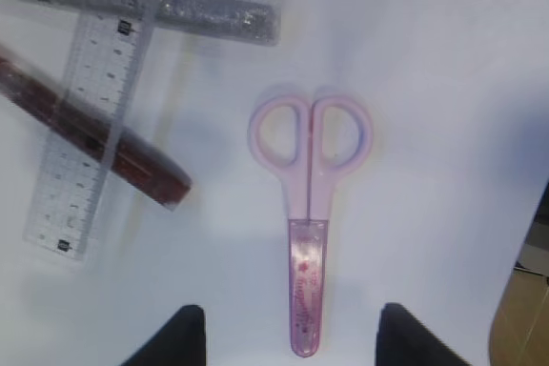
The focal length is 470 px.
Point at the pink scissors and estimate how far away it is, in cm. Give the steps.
Pixel: (308, 224)
Endpoints: (306, 357), (311, 105)
Size in the image = √((311 - 306)² + (357 - 105)²) = 252 px
True size ≈ 12.0 cm
Distance = focal length · true size / size in the image = 470 · 12.0 / 252 = 22.4 cm
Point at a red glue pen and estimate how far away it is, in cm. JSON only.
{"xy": [80, 129], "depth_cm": 21.0}
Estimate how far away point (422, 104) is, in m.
0.200
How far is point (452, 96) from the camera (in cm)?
19.8
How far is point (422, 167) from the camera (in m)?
0.206
